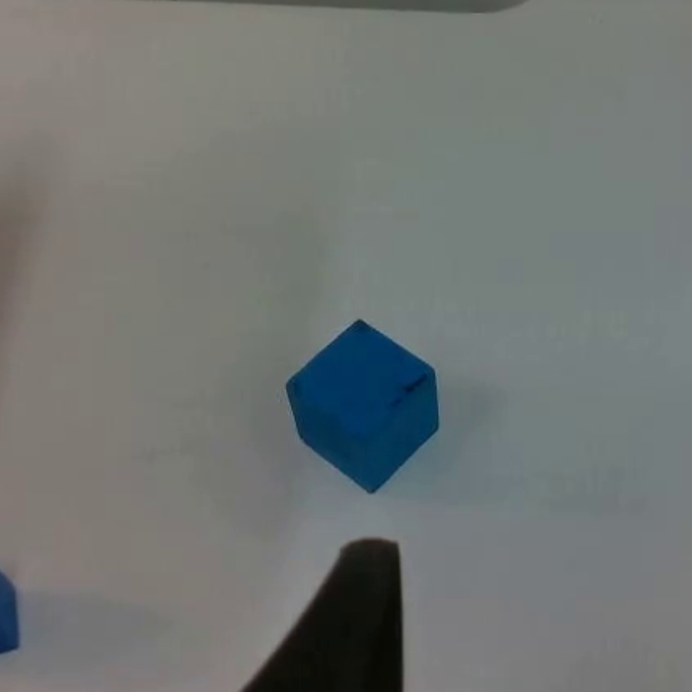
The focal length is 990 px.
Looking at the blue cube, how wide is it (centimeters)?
7

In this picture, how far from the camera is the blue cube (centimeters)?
44

